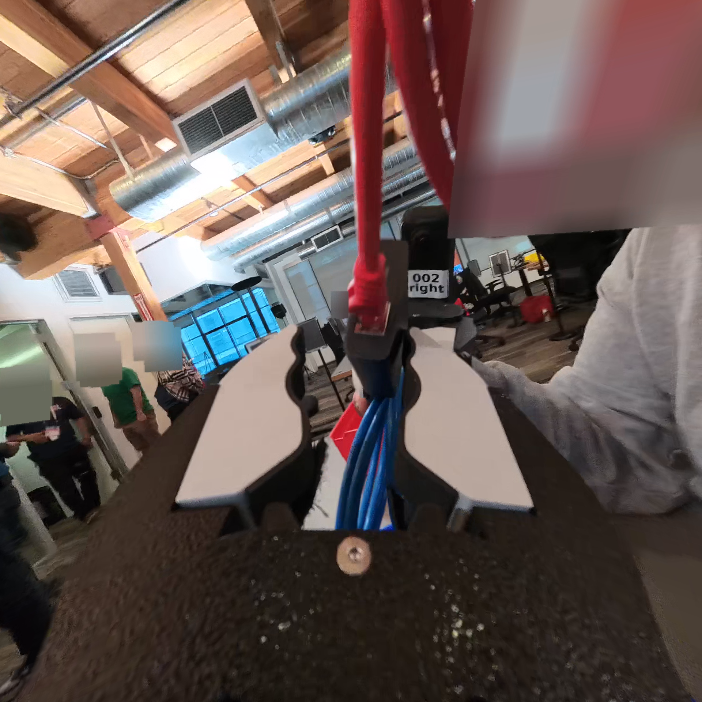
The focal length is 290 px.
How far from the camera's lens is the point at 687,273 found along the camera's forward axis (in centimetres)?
24.9

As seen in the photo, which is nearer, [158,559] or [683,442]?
[158,559]

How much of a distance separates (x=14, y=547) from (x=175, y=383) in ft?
7.128

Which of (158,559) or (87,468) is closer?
(158,559)

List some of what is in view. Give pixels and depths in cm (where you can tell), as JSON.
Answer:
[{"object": "red cable", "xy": [366, 152]}, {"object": "black box-shaped adapter", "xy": [374, 353], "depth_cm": 10.6}]

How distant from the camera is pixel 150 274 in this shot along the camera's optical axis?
471.3cm

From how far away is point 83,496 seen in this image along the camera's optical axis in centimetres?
328.4

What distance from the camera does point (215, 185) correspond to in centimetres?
277.7

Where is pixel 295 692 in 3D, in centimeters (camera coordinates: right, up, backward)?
(-0.7, -4.3, -3.7)

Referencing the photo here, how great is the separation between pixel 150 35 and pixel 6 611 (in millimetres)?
3547

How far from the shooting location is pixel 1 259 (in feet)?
10.745

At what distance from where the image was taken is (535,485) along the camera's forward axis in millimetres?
64

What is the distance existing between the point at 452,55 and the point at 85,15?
3.288 m

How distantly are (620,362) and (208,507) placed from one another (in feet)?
1.342

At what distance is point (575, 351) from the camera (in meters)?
2.519

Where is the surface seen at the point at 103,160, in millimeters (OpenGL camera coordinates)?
(-2542, 1953, -3022)

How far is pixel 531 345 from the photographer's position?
3.113 m

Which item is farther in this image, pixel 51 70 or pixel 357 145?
pixel 51 70
